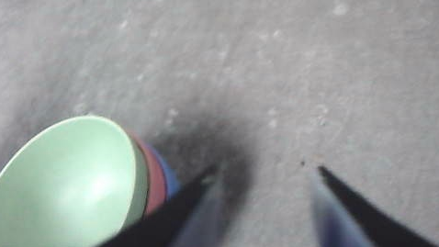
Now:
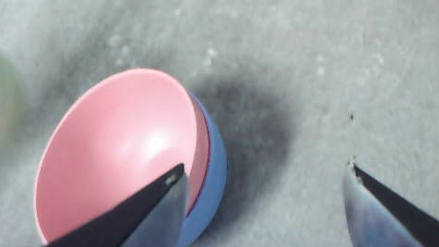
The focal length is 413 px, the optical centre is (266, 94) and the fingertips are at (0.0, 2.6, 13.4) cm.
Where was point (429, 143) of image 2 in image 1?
[371, 182]
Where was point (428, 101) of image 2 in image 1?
[367, 144]
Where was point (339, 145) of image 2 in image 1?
[292, 190]
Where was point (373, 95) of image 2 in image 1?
[320, 142]
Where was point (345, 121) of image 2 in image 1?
[297, 167]
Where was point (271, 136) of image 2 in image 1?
[230, 187]
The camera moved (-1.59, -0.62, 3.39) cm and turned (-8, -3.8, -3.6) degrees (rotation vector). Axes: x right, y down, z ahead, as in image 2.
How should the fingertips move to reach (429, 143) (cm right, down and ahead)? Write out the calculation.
In image 1: (371, 182)
Lens distortion: small
With the camera's turn undone = (371, 182) rotated by (8, 3.8, 3.6) degrees = (394, 131)
Disparity in x = 394 − 429 = -35 px
Pixels from centre = 394 − 266 = 128 px
Depth = (focal length × move right − pixels from centre × move ahead) / disparity = (413 × (-1.59) − 128 × 3.39) / (-35) = (-656.67 − 433.92) / (-35) = -1090.59 / (-35) = 31.2 cm
Right of the camera = (x − centre x) × depth / focal length = (429 − 266) × 31.2 / 413 = 12.3 cm
Down from the camera = (y − centre y) × depth / focal length = (143 − 94) × 31.2 / 413 = 3.7 cm
From the fingertips = (right, down, depth) − fingertips = (12.3, 3.7, 31.2) − (0.0, 2.6, 13.4) = (12.3, 1.1, 17.8) cm
Between the fingers? no
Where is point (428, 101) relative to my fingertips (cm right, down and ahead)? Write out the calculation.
In image 1: (367, 144)
Lens distortion: small
With the camera's turn undone = (367, 144) rotated by (8, 3.8, 3.6) degrees = (394, 94)
Disparity in x = 394 − 428 = -34 px
Pixels from centre = 394 − 266 = 128 px
Depth = (focal length × move right − pixels from centre × move ahead) / disparity = (413 × (-1.59) − 128 × 3.39) / (-34) = (-656.67 − 433.92) / (-34) = -1090.59 / (-34) = 32.1 cm
Right of the camera = (x − centre x) × depth / focal length = (428 − 266) × 32.1 / 413 = 12.6 cm
Down from the camera = (y − centre y) × depth / focal length = (101 − 94) × 32.1 / 413 = 0.5 cm
From the fingertips = (right, down, depth) − fingertips = (12.6, 0.5, 32.1) − (0.0, 2.6, 13.4) = (12.6, -2.1, 18.7) cm
Between the fingers? no
